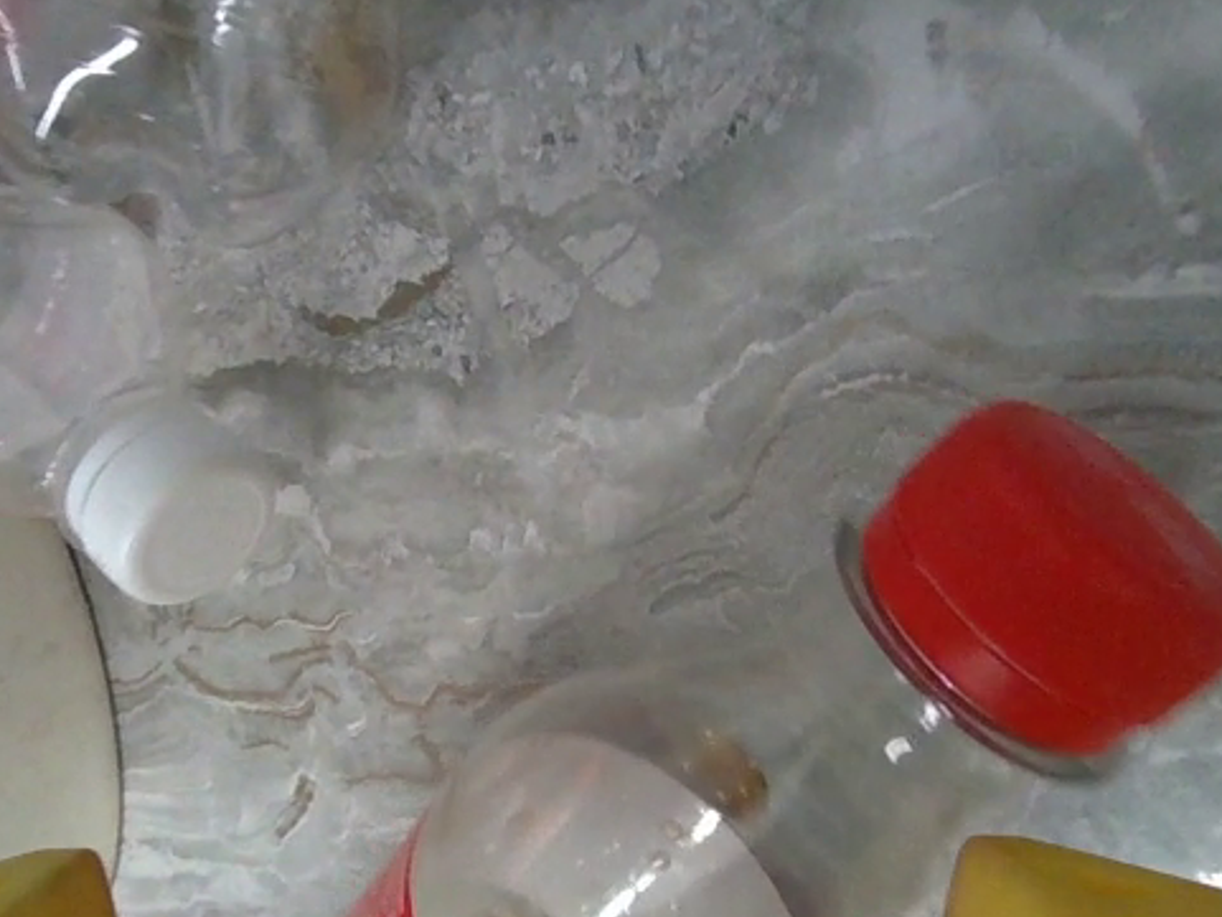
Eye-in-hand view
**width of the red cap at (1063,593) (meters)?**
0.032 m

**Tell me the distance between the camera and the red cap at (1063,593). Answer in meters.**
0.088 m

